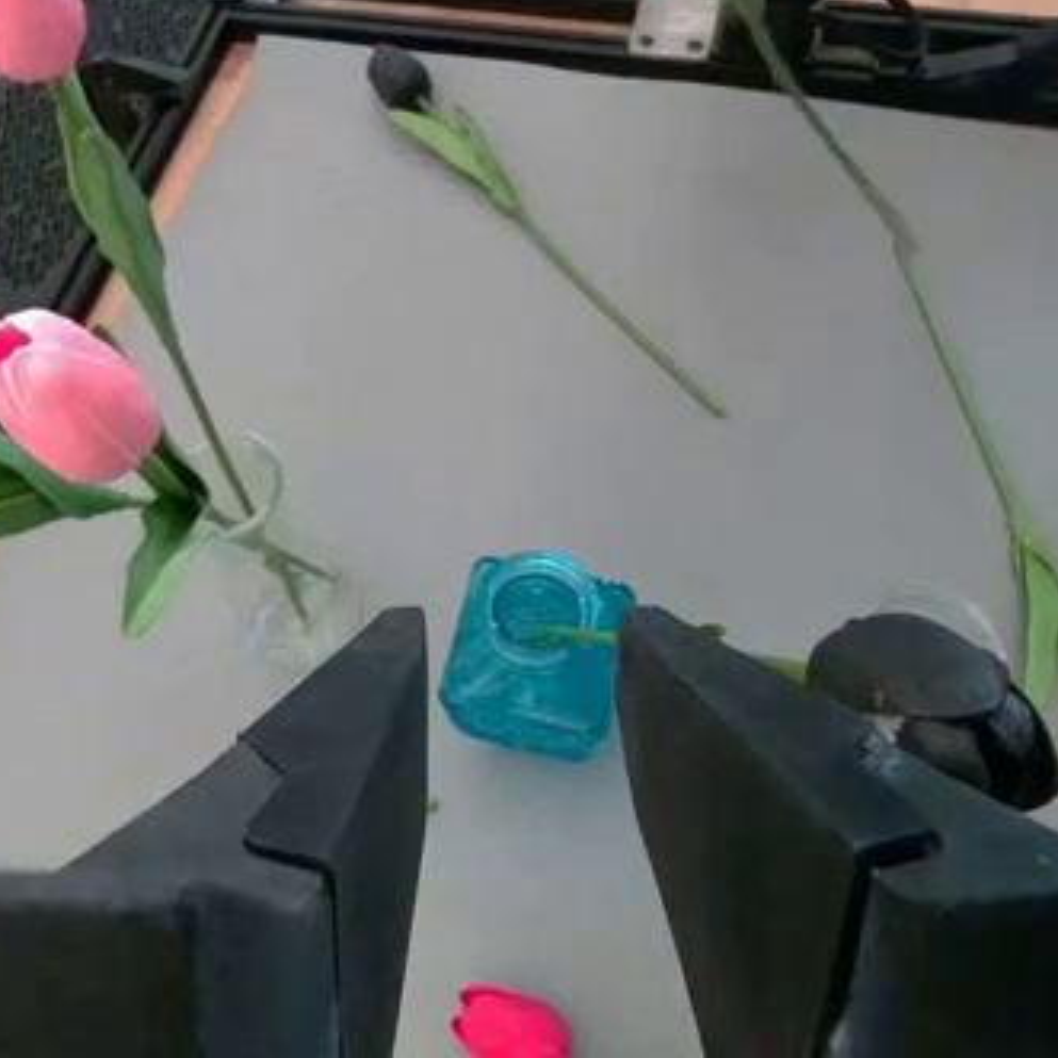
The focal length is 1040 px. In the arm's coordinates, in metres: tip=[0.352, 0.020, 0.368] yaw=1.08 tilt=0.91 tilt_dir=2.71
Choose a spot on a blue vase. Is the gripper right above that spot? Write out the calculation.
Blue vase: at (538, 660)
Spot straight below the gripper: (523, 1007)
Error right in the image ≈ 0.010 m
Error up in the image ≈ 0.102 m
Image right, in the arm's axes = (cos(yaw), sin(yaw)) = (cos(1.08), sin(1.08)) = (0.471, 0.882)
Image up, in the arm's axes = (-sin(yaw), cos(yaw)) = (-0.882, 0.471)
Move = error right * image right + error up * image up = 0.010 * (0.471, 0.882) + 0.102 * (-0.882, 0.471) = (-0.085, 0.057) m
Goal = tip + move = (0.352, 0.020) + (-0.085, 0.057) = (0.267, 0.077) m
Distance to move = sqrt((-0.085)^2 + 0.057^2) = 0.102 m
Lined up (within 0.02 m)? 0.102 >= 0.02, so no
